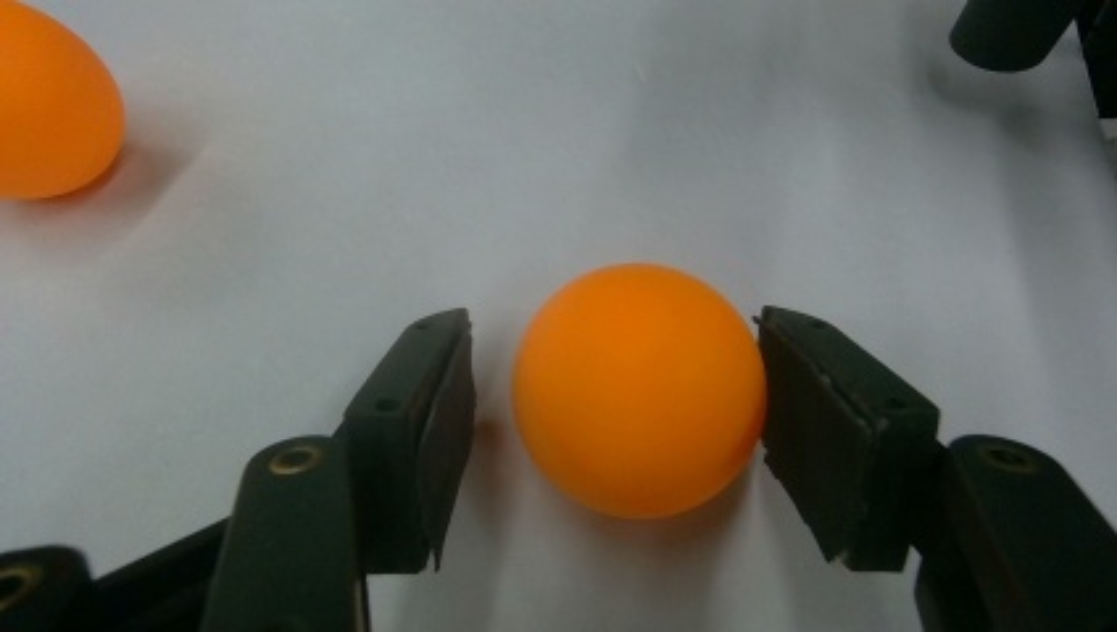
Q1. What's the camera's distance to the orange ball at (638, 380)? A rough figure will do.
A1. Roughly 8 cm from the viewpoint.

Q2. Exceeds 6 cm in width: the orange ball at (638, 380)? (yes/no)
A2. no

